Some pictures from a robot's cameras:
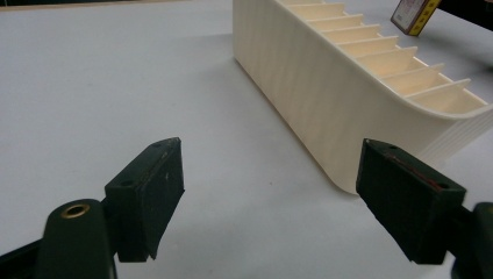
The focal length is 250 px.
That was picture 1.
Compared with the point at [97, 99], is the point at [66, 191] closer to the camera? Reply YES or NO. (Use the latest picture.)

YES

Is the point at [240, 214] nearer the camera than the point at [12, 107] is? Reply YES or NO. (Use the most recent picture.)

YES

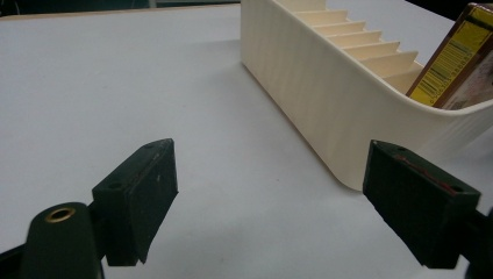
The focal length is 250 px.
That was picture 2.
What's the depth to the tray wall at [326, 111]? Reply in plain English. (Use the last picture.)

I'd estimate 8.5 in.

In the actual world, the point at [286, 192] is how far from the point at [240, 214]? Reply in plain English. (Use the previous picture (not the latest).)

Approximately 1.8 in.

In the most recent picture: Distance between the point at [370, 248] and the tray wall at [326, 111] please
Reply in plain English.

My estimate is 4.4 in.

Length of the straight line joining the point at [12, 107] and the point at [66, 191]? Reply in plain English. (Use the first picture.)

Estimated: 4.3 in.

